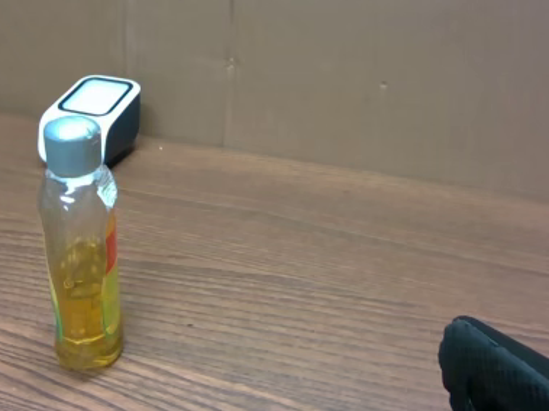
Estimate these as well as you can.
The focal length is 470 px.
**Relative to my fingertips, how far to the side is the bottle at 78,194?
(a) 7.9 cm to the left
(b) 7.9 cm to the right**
(a) 7.9 cm to the left

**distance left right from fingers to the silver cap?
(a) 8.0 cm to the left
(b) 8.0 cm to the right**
(a) 8.0 cm to the left

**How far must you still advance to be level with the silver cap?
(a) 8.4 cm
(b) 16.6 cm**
(b) 16.6 cm

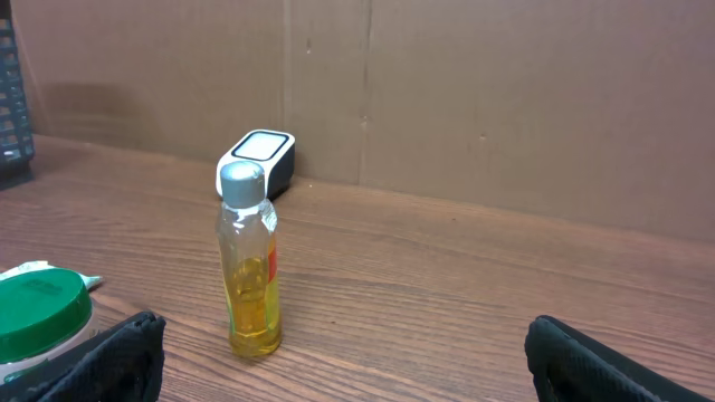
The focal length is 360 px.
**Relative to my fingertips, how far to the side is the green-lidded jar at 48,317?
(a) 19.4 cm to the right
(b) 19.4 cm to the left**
(b) 19.4 cm to the left

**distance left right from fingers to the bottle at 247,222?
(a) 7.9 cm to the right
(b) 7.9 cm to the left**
(b) 7.9 cm to the left

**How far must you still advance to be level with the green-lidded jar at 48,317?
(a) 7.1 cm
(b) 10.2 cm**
(b) 10.2 cm

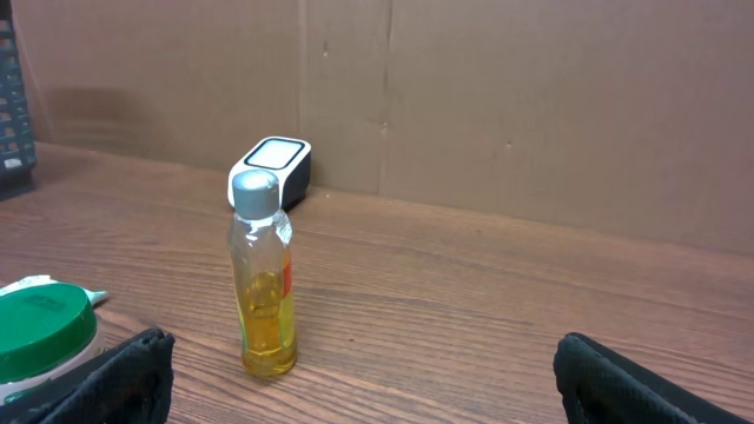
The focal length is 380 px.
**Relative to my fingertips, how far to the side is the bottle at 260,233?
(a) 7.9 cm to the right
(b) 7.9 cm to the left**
(b) 7.9 cm to the left

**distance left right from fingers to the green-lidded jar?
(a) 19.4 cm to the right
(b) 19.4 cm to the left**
(b) 19.4 cm to the left

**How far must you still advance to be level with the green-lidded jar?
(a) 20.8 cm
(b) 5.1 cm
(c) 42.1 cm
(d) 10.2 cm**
(d) 10.2 cm

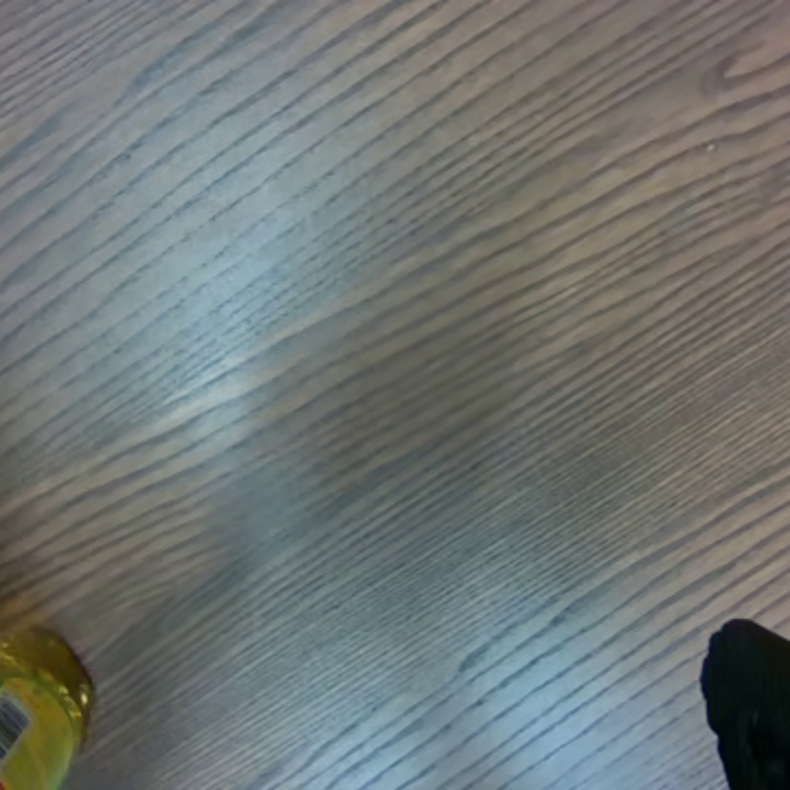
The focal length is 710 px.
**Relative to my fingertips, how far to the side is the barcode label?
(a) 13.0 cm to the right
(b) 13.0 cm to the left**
(b) 13.0 cm to the left

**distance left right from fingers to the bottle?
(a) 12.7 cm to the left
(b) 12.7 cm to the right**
(a) 12.7 cm to the left

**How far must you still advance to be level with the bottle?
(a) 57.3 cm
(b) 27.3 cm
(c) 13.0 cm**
(c) 13.0 cm

